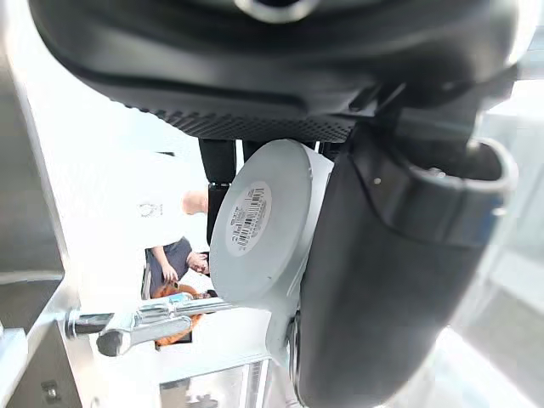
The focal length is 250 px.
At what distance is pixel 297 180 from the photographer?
0.074m

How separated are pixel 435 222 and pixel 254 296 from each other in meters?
0.049

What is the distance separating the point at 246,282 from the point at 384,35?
0.218 feet

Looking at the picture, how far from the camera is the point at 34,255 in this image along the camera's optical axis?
1.058 feet

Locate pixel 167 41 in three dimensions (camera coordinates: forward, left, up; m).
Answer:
(0.040, 0.018, 0.028)

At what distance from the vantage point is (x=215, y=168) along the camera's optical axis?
134 mm

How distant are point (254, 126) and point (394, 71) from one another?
0.145 ft

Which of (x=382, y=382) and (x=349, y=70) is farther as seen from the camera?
(x=382, y=382)

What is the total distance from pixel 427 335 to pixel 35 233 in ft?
1.405

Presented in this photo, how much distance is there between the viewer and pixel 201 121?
0.074 meters

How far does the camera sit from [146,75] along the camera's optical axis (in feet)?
0.150

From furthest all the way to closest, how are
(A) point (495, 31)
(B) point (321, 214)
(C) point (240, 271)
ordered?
(C) point (240, 271) → (B) point (321, 214) → (A) point (495, 31)

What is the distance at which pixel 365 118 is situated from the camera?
0.055m

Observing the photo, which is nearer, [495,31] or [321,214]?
[495,31]

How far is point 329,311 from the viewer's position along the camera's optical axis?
2.32 inches

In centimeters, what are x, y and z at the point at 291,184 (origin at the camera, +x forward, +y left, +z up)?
(7.6, -0.2, 1.0)

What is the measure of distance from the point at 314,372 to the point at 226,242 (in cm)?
5.2

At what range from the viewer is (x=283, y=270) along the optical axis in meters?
0.067

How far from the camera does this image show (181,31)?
0.039m

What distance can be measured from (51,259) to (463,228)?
17.78 inches

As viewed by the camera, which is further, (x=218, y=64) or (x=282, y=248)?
(x=282, y=248)

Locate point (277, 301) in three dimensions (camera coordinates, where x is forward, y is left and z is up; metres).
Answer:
(0.071, 0.002, -0.024)

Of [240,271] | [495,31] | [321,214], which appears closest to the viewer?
[495,31]
